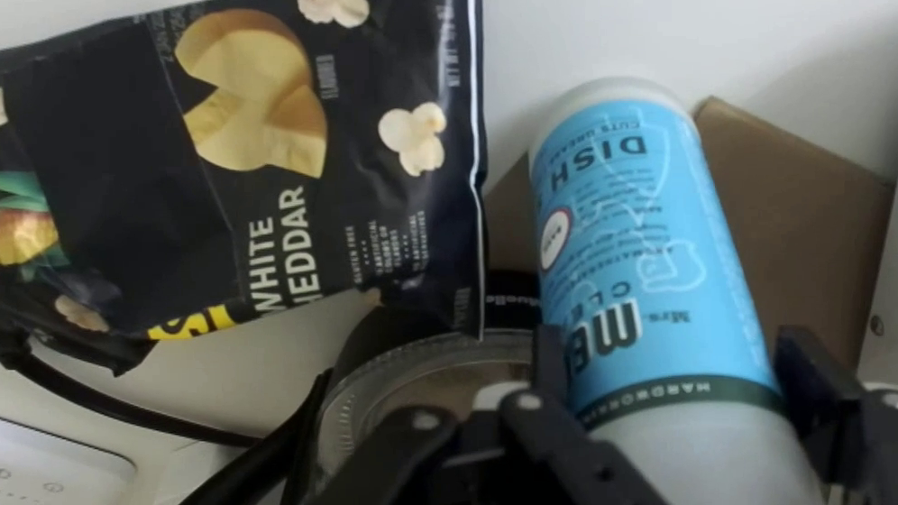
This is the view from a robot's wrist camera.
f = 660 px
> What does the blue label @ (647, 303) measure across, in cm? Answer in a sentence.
The real-world width of the blue label @ (647, 303) is close to 5.5 centimeters.
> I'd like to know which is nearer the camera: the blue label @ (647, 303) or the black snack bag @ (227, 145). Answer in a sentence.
Depth-wise, of the blue label @ (647, 303) and the black snack bag @ (227, 145), the nearer is the blue label.
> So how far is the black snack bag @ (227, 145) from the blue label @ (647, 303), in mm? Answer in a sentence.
In the real scene, the black snack bag @ (227, 145) and the blue label @ (647, 303) are separated by 129 millimeters, point to point.
